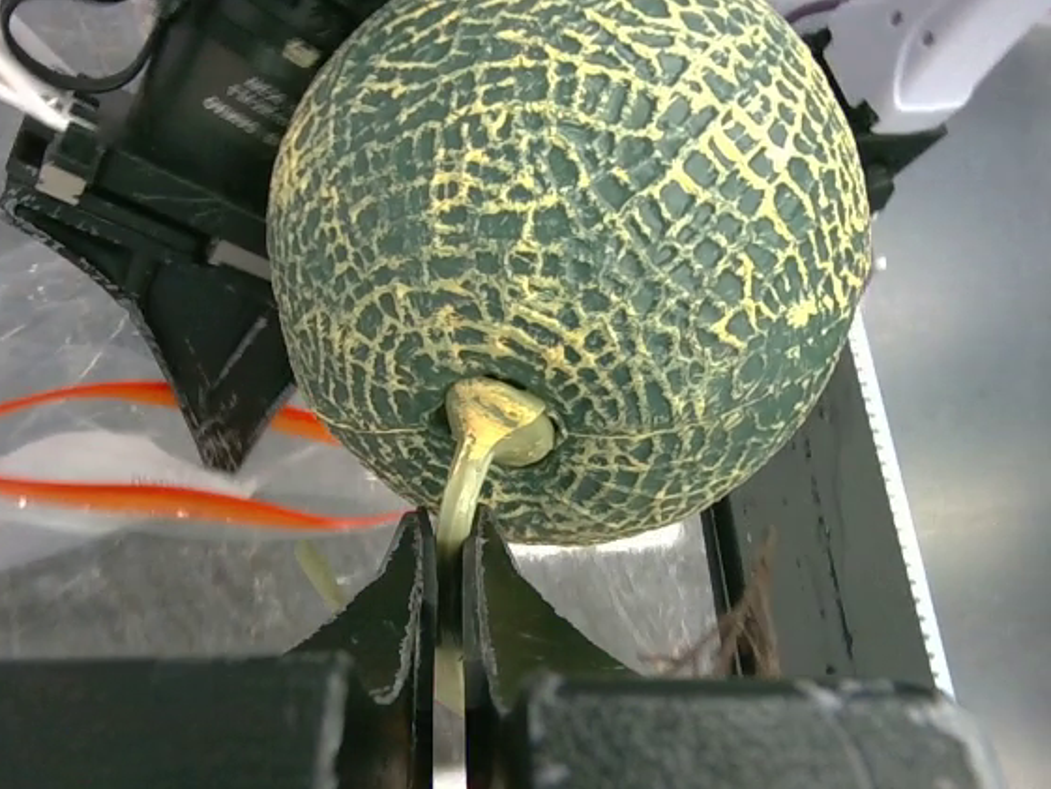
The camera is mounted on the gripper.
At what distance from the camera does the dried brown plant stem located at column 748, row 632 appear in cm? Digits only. 41.1
